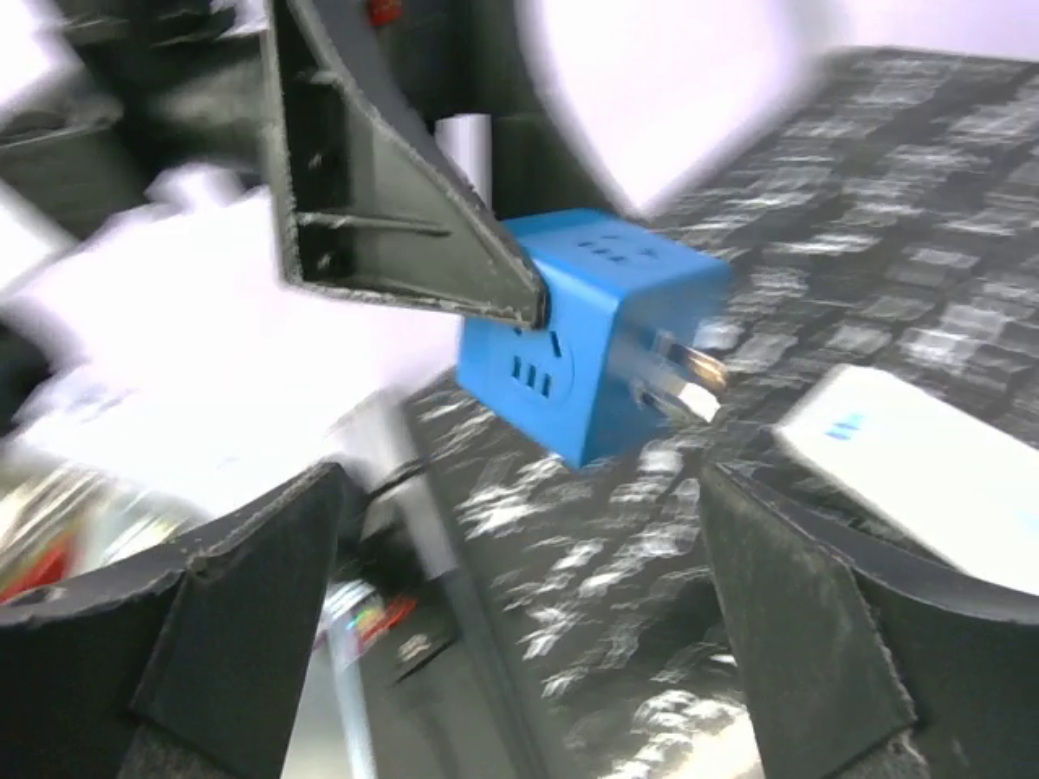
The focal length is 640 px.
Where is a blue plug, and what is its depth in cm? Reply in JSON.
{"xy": [572, 382], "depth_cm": 17.8}
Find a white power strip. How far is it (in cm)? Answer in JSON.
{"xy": [950, 479], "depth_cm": 38.4}
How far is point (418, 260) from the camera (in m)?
0.185
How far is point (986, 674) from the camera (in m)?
0.057
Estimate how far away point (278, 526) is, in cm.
11.2
